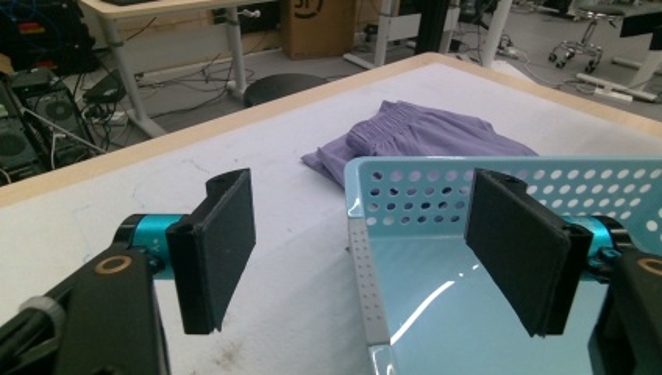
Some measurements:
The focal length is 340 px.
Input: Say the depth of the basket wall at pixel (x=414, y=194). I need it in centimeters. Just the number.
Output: 28.5
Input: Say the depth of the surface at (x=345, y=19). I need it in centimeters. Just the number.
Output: 258.0
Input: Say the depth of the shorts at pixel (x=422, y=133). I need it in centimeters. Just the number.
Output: 41.5
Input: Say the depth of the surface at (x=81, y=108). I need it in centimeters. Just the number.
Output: 175.3
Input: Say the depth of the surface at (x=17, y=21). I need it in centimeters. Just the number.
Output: 192.9
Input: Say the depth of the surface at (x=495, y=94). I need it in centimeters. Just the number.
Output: 59.5
